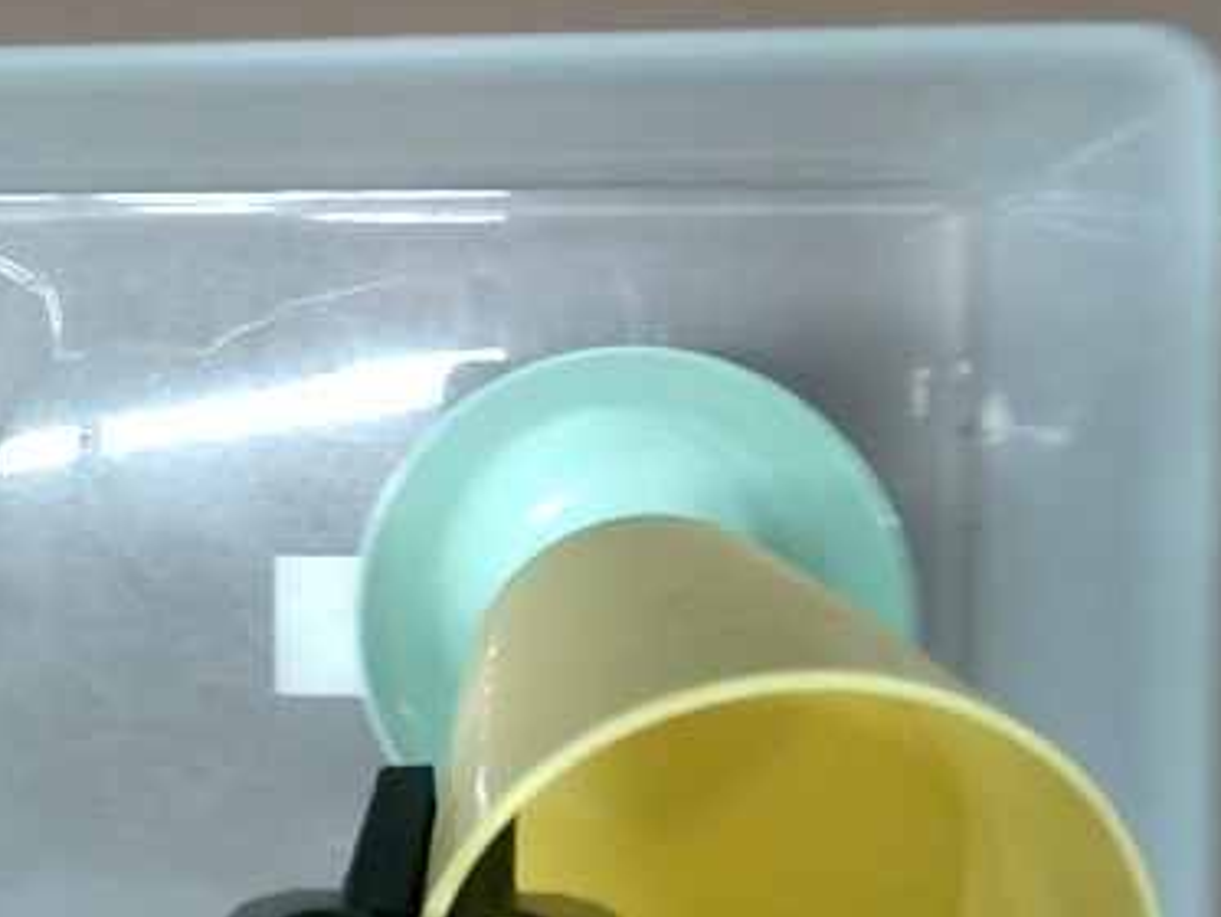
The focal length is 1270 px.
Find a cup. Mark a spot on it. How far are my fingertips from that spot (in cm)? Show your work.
Where the fingertips would meet: pixel (441, 893), depth ≈ 16.4 cm
Cup: pixel (718, 751), depth ≈ 21.5 cm
Forward = object depth - fingertip depth = 21.5 - 16.4 = 5.1 cm
Right of the fingertips ≈ 4.4 cm
Down from the fingertips ≈ -0.5 cm
Total distance = √(forward² + right² + down²) = √(5.1² + 4.4² + (-0.5)²) = 6.8 cm
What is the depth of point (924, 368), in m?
0.310
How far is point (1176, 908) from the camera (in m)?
0.230
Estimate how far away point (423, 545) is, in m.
0.303
